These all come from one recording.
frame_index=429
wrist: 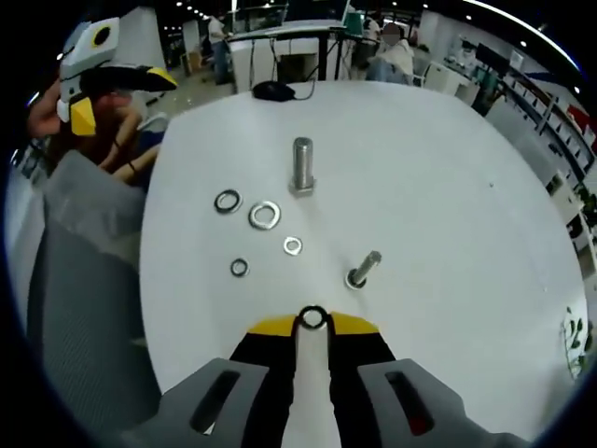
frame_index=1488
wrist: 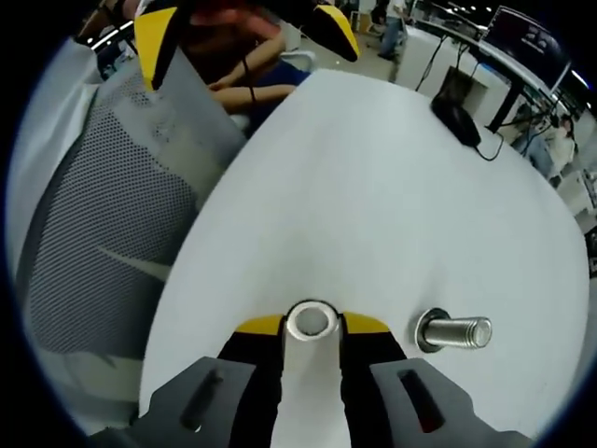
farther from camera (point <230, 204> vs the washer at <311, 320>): Point <230, 204>
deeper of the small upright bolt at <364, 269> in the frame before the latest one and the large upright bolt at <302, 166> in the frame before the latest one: The large upright bolt
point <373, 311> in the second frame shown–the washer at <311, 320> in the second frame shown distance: 48 millimeters
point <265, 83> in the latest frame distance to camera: 512 millimeters
